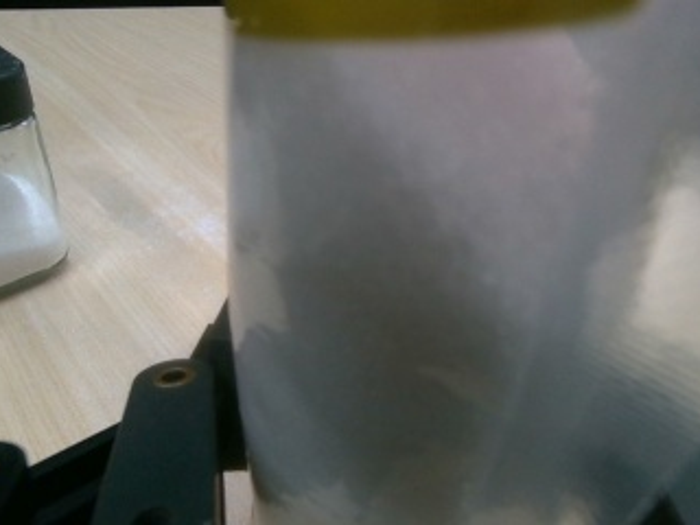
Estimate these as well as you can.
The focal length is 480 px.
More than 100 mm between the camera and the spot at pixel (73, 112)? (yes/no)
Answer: Yes.
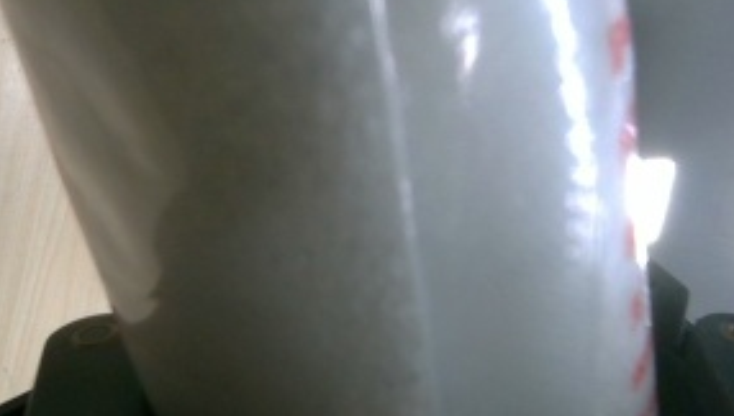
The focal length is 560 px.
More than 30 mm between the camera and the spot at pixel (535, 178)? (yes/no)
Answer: Yes.
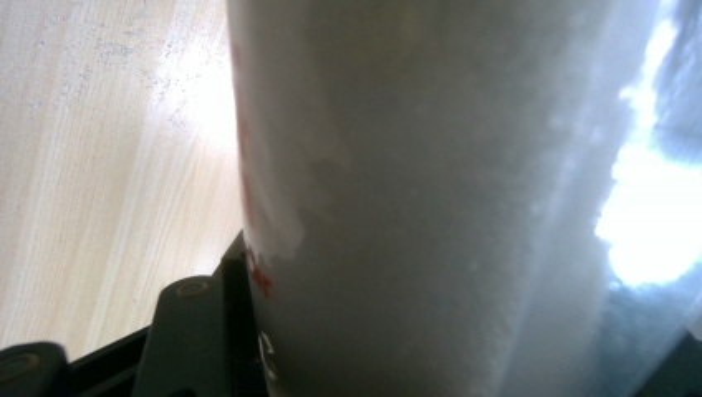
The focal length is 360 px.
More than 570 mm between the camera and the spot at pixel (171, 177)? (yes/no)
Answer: No.
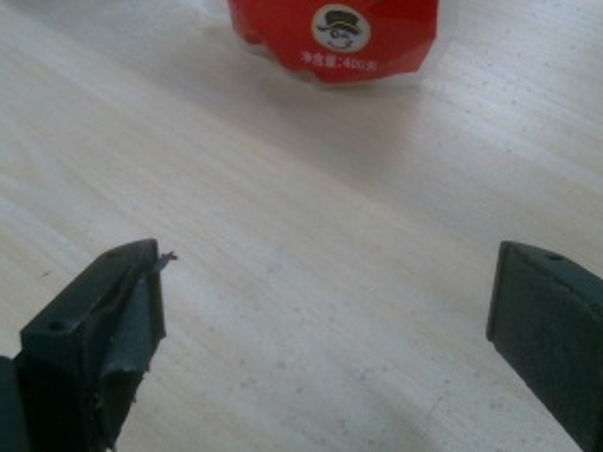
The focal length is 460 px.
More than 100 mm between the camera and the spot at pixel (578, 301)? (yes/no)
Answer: No.
